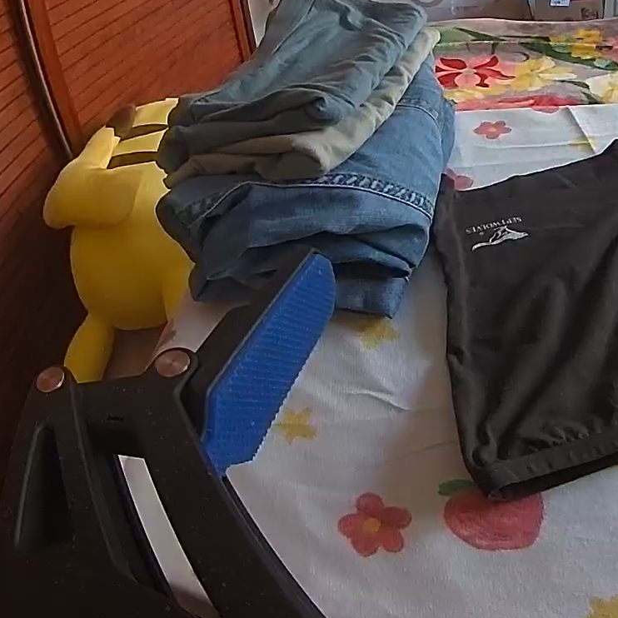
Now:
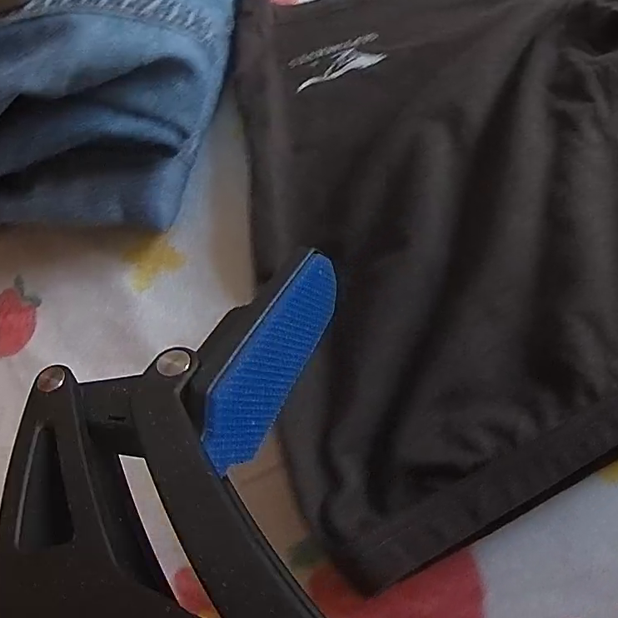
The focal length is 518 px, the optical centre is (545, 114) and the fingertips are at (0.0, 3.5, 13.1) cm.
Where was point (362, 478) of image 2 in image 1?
[497, 444]
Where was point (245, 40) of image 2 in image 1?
[439, 210]
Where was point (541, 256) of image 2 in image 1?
[609, 352]
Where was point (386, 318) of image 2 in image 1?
[522, 373]
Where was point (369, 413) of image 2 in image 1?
[507, 414]
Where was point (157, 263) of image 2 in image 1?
[380, 334]
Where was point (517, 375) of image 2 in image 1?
[584, 407]
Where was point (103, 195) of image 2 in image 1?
[352, 291]
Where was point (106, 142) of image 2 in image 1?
[364, 262]
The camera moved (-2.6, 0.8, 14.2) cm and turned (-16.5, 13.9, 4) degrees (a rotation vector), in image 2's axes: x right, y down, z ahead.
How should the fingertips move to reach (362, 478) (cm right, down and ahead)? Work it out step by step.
In image 1: (497, 444)
Lens distortion: large, but it has little effect on this depth
Corrected for the turn = (497, 444) rotated by (16.5, -13.9, -4) degrees = (396, 278)
Shift in y = 278 - 478 = -200 px
Pixels from centre = 278 - 114 = 164 px
Depth = (focal length * move down - pixels from centre * move ahead) / shift = (518 * 0.8 - 164 * 14.2) / (-200) = (414.4 - 2328.8) / (-200) = -1914.4 / (-200) = 9.6 cm
Right of the camera ≈ -4.4 cm
Down from the camera ≈ 8.8 cm
Offset = (right, down, depth) - fingertips = (-4.4, 8.8, 9.6) - (0.0, 3.5, 13.1) = (-4.4, 5.3, -3.5) cm
Between the fingers? no
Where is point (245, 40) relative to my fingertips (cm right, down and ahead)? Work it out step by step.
In image 1: (439, 210)
Lens distortion: too large to triangulate
Depth by eye ≈ 20.3 cm
Right of the camera ≈ -13.5 cm
Down from the camera ≈ -3.3 cm
Offset = (right, down, depth) - fingertips = (-13.5, -3.3, 20.3) - (0.0, 3.5, 13.1) = (-13.5, -6.8, 7.2) cm
Between the fingers? no
